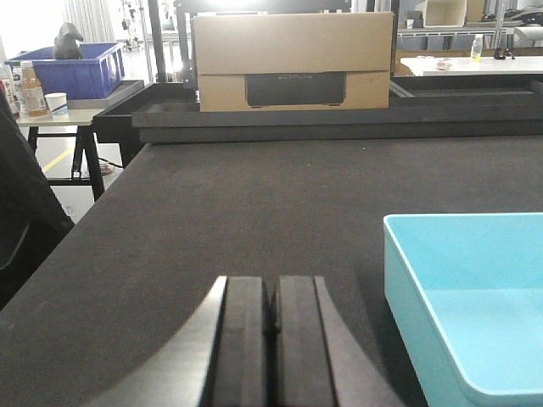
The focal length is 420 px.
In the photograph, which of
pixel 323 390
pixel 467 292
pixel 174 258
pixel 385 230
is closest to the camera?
pixel 323 390

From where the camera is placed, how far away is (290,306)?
0.097 m

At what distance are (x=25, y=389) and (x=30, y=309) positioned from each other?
129 millimetres

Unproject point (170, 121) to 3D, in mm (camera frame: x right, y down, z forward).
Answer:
(-222, -157, 1032)

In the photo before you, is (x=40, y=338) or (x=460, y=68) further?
(x=460, y=68)

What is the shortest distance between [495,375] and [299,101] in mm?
752

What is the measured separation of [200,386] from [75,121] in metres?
1.523

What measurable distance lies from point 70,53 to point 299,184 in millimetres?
1180

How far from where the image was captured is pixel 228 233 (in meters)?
0.655

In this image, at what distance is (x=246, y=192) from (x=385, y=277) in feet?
1.168

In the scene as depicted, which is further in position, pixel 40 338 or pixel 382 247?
pixel 382 247

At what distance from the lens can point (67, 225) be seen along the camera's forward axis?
1.057 m

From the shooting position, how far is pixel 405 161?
2.961 feet

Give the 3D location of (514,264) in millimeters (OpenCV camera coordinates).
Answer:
(297, 92, 494)

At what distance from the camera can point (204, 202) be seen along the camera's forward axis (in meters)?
0.761

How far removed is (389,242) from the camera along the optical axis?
0.449 m

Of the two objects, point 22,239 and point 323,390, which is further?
point 22,239

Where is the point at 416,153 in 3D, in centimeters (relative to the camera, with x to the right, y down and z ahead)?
(34.6, -7.1, 93.8)

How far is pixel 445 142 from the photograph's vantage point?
998 mm

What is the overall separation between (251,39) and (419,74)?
59.67 inches

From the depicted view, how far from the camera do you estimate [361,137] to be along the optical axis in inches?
40.63

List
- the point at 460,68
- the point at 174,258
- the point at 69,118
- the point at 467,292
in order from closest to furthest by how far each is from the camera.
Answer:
the point at 467,292
the point at 174,258
the point at 69,118
the point at 460,68

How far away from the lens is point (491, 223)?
0.478m
